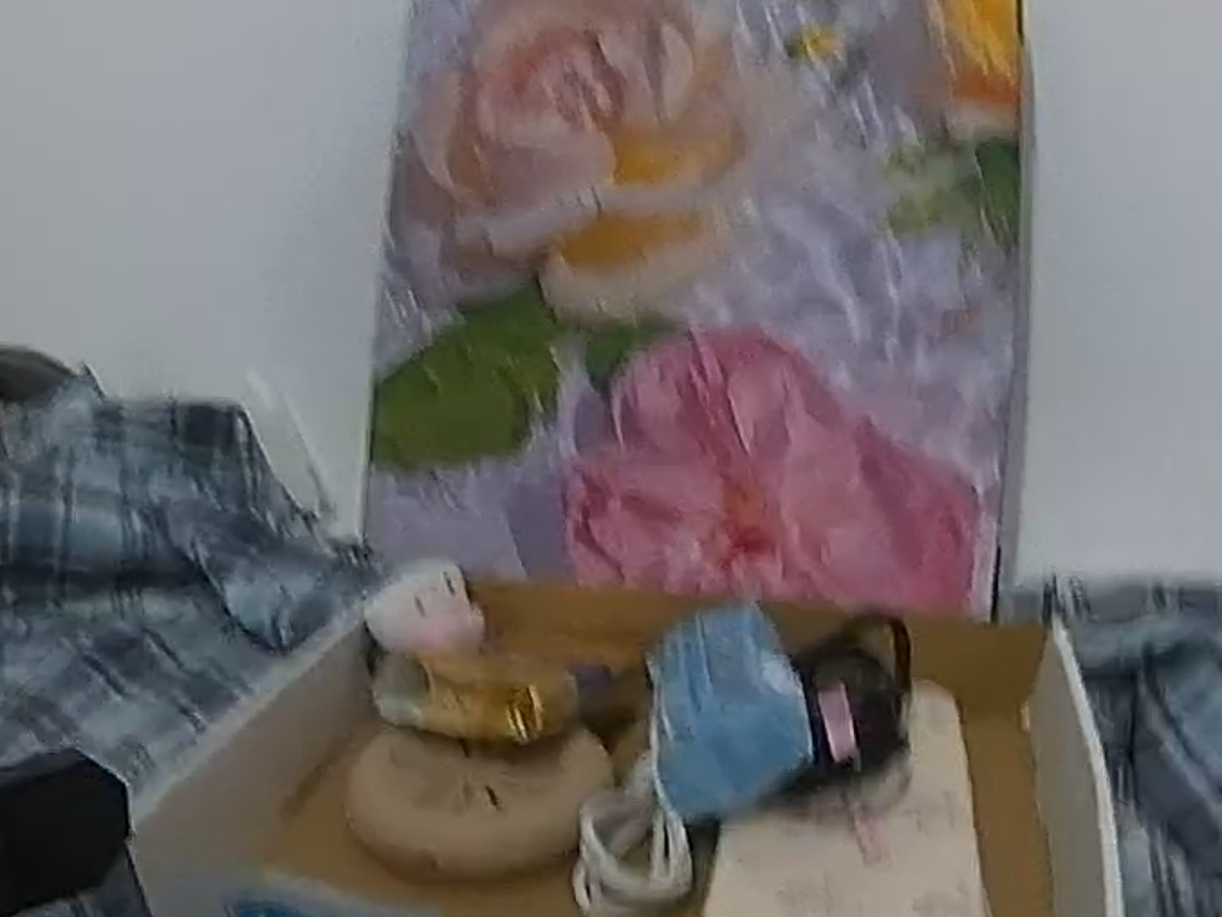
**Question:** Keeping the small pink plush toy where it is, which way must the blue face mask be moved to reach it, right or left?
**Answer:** Left.

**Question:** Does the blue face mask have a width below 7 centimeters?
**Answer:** Yes.

